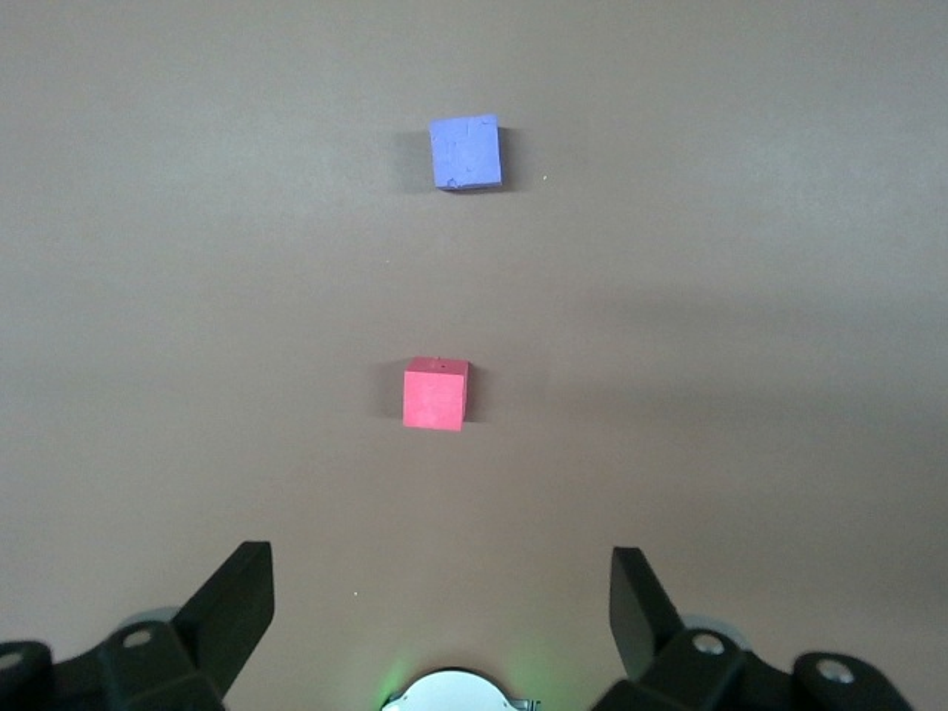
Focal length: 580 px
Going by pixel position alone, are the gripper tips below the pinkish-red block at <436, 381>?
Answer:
yes
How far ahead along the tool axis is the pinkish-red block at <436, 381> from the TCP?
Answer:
roughly 41.1cm
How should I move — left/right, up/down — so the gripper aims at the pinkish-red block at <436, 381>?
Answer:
left 3.3cm, up 0.7cm
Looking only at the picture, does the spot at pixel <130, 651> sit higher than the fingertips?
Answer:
no
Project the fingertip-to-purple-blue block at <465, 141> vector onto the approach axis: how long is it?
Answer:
roughly 37.7cm
